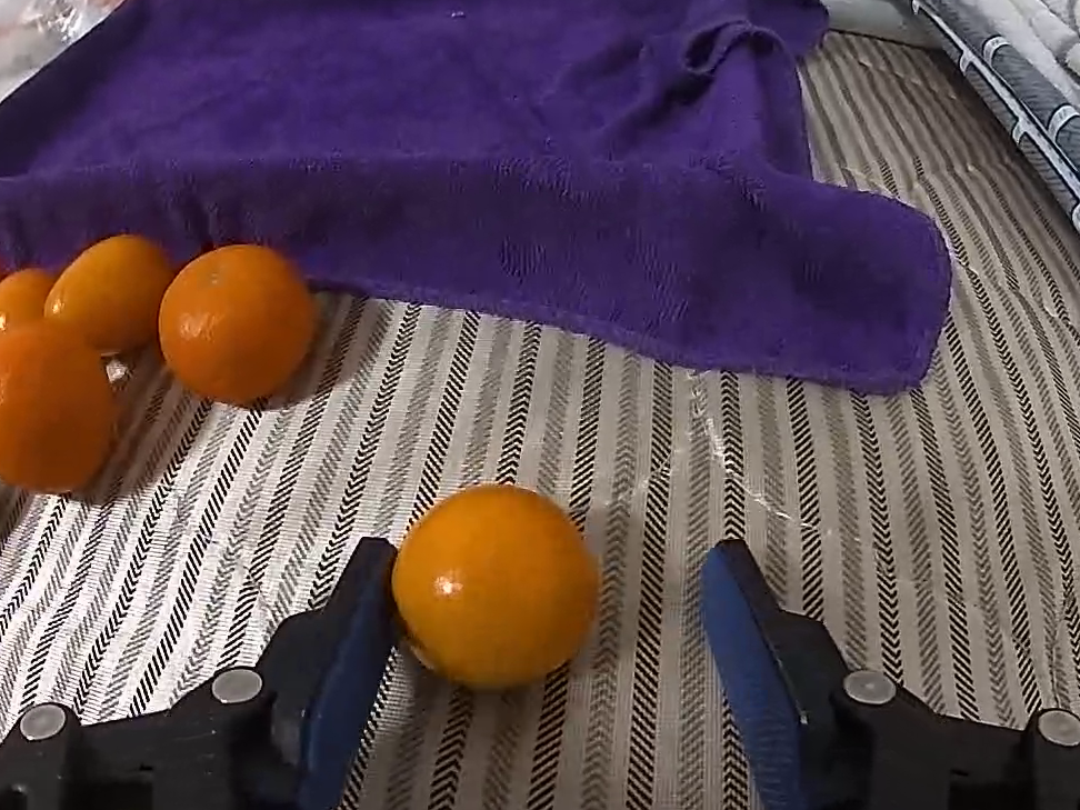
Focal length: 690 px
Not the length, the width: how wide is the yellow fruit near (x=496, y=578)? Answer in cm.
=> approx. 3.2 cm
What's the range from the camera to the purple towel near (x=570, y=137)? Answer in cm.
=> approx. 20.9 cm
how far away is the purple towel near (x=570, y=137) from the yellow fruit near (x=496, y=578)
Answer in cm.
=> approx. 15.4 cm
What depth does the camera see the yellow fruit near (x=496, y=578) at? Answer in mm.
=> approx. 98 mm
